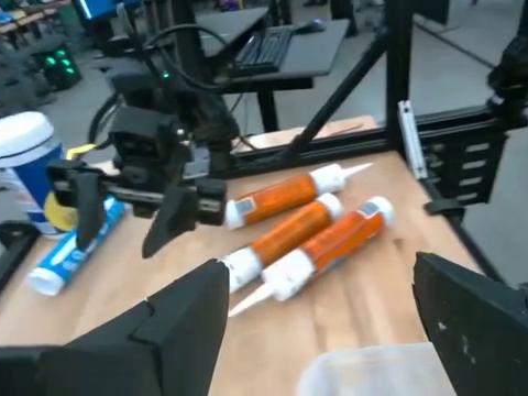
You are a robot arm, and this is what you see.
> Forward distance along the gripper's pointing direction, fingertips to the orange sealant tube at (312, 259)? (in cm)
32.7 centimeters.
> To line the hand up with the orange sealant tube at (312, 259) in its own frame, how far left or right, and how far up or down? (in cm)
2.5 centimeters right and 18.0 centimeters down.
